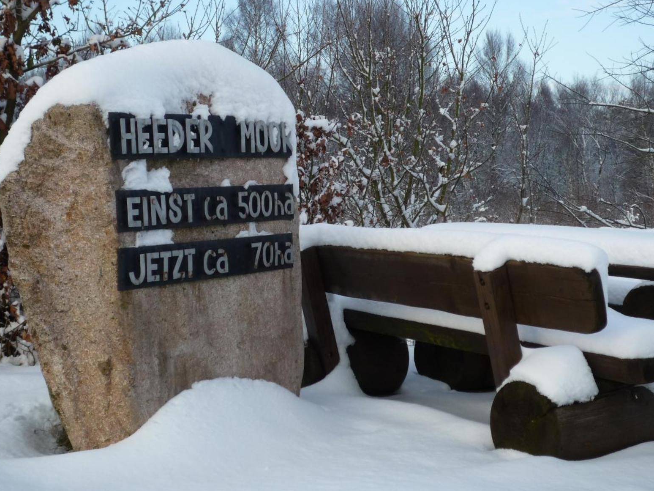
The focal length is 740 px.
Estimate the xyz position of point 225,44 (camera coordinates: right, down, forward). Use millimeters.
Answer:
(-1829, -3620, 13203)

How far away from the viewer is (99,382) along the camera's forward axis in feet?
10.7

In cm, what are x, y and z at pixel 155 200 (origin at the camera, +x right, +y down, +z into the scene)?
(-74, -19, 320)

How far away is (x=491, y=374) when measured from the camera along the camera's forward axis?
4.64 metres

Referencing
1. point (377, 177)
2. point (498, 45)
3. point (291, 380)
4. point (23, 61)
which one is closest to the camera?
point (291, 380)

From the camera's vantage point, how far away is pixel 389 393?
4.48 meters

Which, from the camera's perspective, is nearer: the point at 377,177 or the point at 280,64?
the point at 377,177

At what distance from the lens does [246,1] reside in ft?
84.8

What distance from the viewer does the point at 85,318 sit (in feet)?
10.5

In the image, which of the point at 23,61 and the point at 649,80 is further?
the point at 649,80

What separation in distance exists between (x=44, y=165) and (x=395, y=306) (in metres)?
1.96

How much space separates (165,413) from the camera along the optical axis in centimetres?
322

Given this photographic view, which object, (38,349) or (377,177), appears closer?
(38,349)

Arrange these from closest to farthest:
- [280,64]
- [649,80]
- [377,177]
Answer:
[649,80], [377,177], [280,64]

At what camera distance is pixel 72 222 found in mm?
3145

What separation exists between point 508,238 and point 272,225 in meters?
1.21

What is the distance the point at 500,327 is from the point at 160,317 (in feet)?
4.86

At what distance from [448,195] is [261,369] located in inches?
278

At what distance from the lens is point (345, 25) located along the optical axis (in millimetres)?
8134

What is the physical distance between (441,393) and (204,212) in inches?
79.0

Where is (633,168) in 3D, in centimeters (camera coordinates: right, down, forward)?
(1078, -270, 2619)

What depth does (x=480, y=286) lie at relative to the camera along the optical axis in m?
3.17

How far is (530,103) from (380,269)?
5.90 meters
